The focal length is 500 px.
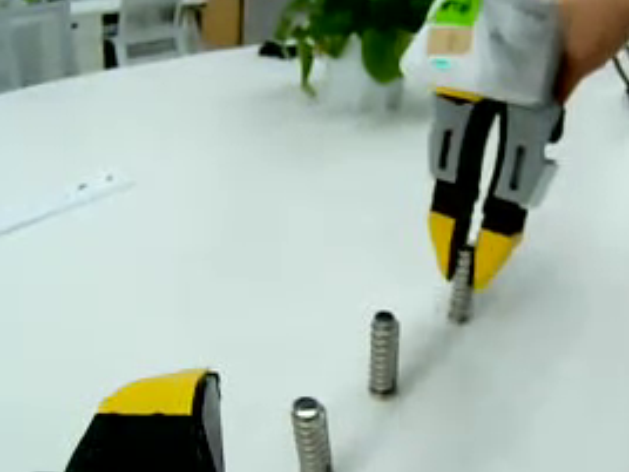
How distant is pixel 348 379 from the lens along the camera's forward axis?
29.9cm

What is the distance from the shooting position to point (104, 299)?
363 millimetres

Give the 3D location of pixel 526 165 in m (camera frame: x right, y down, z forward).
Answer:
(0.124, -0.040, 0.268)

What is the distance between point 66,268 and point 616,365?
1.406ft

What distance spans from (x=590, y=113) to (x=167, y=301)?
0.822m

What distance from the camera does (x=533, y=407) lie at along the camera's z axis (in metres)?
0.264

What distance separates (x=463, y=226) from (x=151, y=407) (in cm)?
26.3

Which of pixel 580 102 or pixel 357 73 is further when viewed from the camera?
pixel 580 102

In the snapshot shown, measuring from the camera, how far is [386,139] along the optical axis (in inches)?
26.24

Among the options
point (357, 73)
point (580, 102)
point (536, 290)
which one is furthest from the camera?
point (580, 102)

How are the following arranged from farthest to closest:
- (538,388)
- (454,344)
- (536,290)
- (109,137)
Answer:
(109,137) > (536,290) > (454,344) > (538,388)

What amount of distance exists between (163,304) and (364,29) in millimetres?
505

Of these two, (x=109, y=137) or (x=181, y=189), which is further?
(x=109, y=137)

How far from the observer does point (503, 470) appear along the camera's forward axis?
0.230 meters

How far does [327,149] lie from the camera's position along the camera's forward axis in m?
0.637

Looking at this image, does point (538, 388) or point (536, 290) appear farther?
point (536, 290)

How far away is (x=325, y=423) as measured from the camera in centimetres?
21.5

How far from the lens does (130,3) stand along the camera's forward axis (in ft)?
8.829

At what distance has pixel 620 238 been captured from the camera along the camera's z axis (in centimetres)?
42.0

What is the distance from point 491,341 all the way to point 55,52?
56.65 inches

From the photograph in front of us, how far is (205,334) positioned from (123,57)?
9.619 feet

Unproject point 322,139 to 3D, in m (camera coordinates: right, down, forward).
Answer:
(0.010, -0.129, 0.664)

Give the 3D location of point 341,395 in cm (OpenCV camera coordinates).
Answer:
(1.2, 9.5, 28.8)
